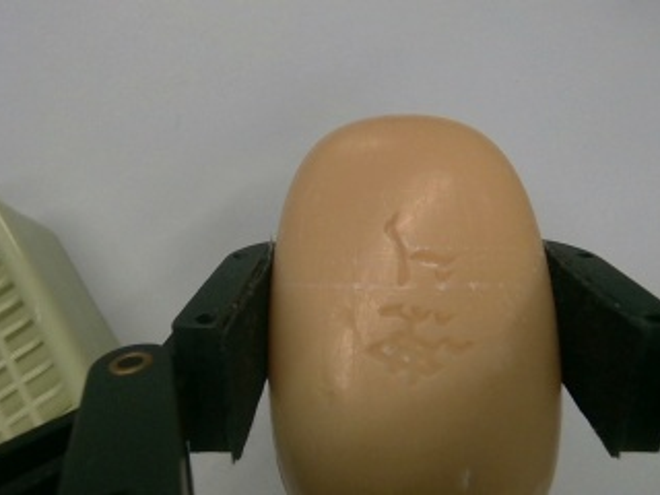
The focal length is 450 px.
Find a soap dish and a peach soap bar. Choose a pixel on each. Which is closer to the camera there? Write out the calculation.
Soap dish: at (17, 335), depth: about 15.1 cm
Peach soap bar: at (415, 351), depth: about 6.8 cm
Compare the depths: 6.8 < 15.1
Closer: peach soap bar
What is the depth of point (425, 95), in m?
0.213
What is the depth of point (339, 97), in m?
0.214
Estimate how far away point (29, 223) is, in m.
0.169
